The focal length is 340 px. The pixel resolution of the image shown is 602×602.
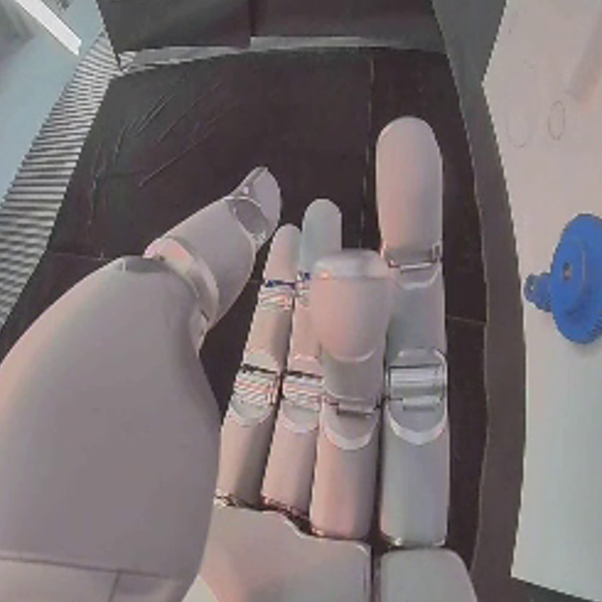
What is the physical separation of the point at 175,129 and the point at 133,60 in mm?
509

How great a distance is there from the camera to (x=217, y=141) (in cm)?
97.6

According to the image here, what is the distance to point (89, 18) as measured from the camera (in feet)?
5.104

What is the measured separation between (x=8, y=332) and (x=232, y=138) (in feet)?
2.949

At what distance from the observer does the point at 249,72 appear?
108.9 centimetres

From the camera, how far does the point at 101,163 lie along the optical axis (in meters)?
0.986

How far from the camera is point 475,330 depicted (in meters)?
0.790

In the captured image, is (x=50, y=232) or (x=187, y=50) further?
(x=187, y=50)

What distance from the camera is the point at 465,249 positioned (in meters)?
0.861

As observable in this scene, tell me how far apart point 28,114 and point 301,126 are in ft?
4.530

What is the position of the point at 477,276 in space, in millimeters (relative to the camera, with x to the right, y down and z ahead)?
(462, -51, 832)

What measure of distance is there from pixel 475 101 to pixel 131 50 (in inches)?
53.18

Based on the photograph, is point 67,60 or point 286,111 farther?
point 67,60

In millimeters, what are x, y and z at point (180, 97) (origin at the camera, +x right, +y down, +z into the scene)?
(-402, -600, 1064)

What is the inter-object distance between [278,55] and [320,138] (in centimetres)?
39.0

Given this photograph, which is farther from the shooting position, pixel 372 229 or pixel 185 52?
pixel 185 52

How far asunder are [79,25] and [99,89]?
35.03 inches

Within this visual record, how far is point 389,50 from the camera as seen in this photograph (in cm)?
114.0

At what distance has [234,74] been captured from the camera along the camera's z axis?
3.573ft

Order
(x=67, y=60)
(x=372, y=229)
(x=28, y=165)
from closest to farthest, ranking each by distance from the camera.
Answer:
(x=372, y=229) → (x=28, y=165) → (x=67, y=60)

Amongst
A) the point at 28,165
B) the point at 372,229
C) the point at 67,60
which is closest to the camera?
the point at 372,229

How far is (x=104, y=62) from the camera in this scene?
49.63 inches

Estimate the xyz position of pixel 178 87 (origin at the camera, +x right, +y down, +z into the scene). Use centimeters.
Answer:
(-42.0, -64.8, 108.5)
